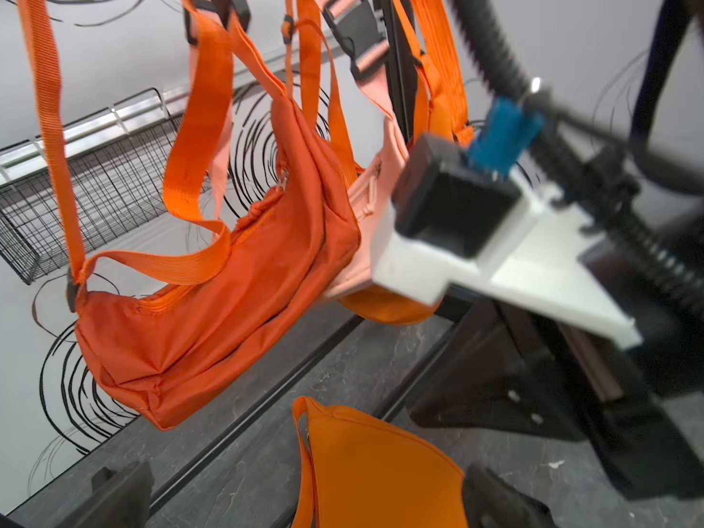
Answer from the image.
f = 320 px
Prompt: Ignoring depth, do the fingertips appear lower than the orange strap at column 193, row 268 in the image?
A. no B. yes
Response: B. yes

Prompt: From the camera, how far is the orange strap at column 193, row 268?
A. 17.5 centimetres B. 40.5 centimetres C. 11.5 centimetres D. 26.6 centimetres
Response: D. 26.6 centimetres

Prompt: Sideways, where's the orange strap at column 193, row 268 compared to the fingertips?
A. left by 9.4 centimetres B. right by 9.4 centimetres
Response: A. left by 9.4 centimetres

